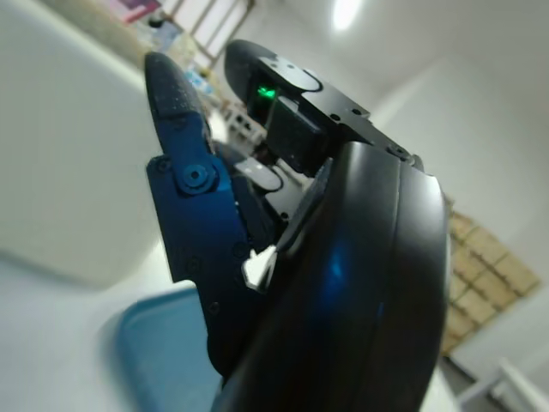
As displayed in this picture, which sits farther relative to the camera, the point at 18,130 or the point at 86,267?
the point at 86,267

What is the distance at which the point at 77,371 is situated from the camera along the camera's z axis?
0.536ft

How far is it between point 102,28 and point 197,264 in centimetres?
16.3

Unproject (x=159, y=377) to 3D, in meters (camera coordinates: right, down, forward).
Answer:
(-0.076, 0.127, 0.185)

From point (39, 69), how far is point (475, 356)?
4.475 meters

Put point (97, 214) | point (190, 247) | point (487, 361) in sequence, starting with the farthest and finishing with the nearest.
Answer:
point (487, 361) > point (97, 214) > point (190, 247)

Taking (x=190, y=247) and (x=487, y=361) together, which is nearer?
(x=190, y=247)

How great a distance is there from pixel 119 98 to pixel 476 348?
437.8 cm

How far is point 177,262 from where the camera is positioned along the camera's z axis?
0.232 feet

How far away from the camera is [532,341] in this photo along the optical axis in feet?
9.457

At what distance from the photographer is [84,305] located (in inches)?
7.81

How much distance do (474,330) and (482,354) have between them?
38.2 centimetres

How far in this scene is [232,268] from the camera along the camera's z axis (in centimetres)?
7.0

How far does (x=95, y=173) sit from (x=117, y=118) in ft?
0.137

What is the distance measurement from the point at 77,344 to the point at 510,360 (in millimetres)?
4535

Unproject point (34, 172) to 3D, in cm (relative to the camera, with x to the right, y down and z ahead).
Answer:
(-14.7, -1.9, 16.2)

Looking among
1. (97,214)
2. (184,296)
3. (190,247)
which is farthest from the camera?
(184,296)

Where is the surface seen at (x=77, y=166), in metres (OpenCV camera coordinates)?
(-0.120, -0.022, 0.164)

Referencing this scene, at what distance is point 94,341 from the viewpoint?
0.604 feet

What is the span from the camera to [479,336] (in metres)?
3.057

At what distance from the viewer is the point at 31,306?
0.172 metres

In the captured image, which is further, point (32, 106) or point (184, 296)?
point (184, 296)

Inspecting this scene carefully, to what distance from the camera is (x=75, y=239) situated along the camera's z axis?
190 mm
